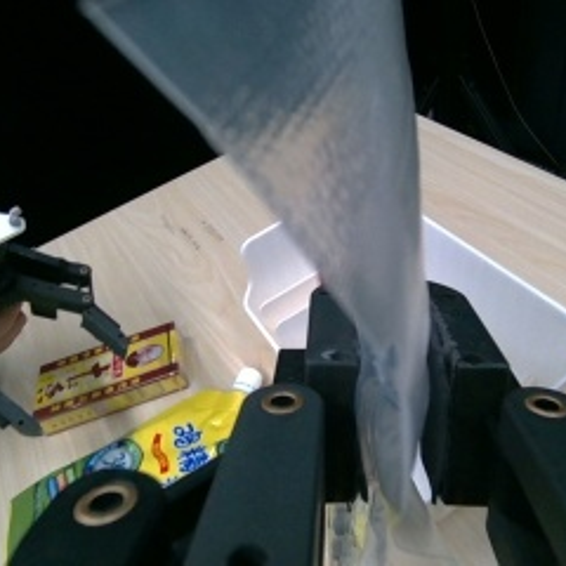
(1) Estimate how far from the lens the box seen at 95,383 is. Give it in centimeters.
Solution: 41.6 centimeters.
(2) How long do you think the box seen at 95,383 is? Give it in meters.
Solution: close to 0.122 meters
